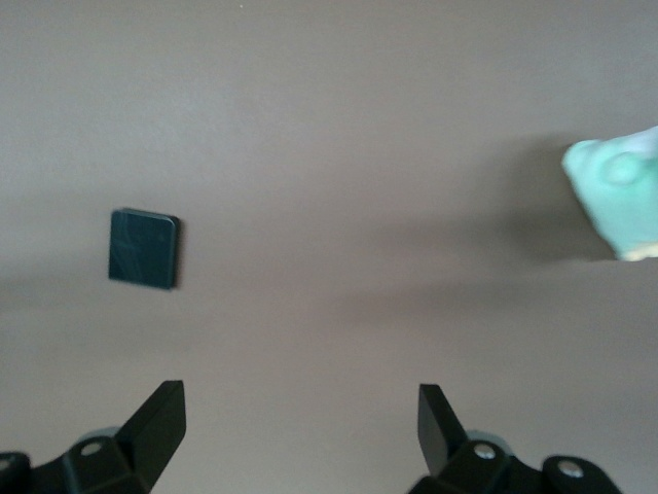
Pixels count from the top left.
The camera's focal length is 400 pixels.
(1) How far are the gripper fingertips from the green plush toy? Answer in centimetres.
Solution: 33.0cm
